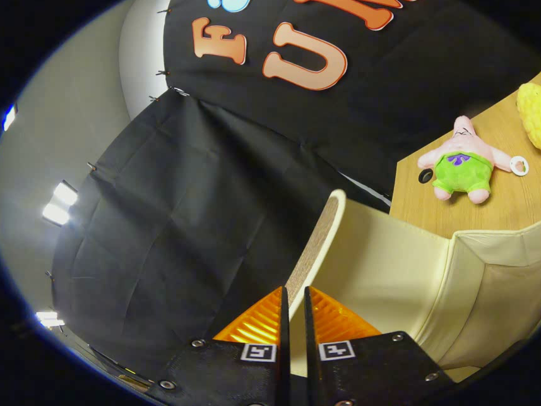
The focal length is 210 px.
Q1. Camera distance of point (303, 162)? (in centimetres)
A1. Maybe 88.9 centimetres.

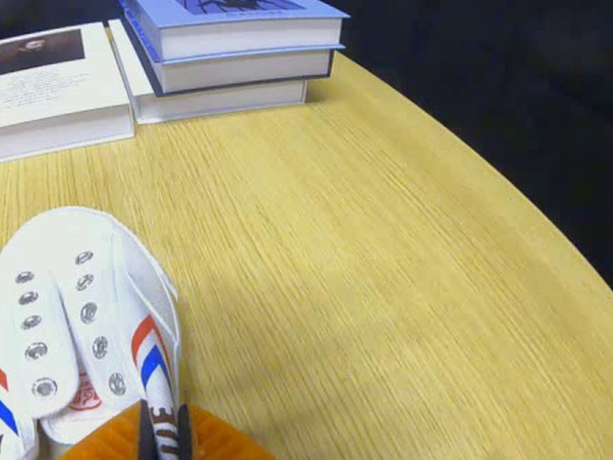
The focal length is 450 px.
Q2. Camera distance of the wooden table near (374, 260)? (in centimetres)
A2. Maybe 27.4 centimetres.

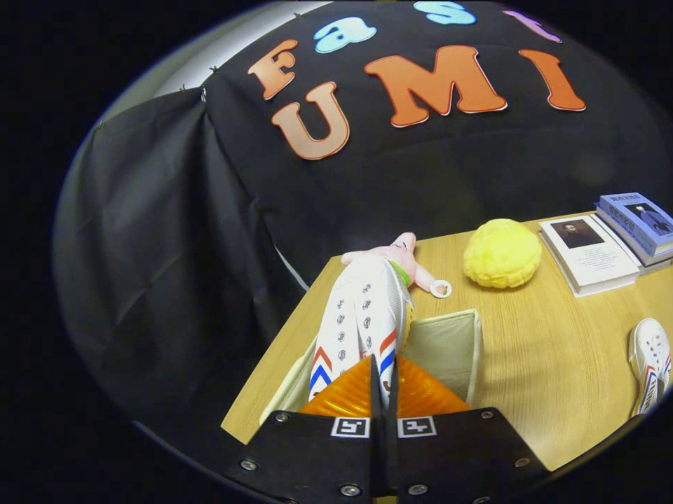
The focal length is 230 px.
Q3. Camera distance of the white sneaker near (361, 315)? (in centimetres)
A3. Maybe 16.3 centimetres.

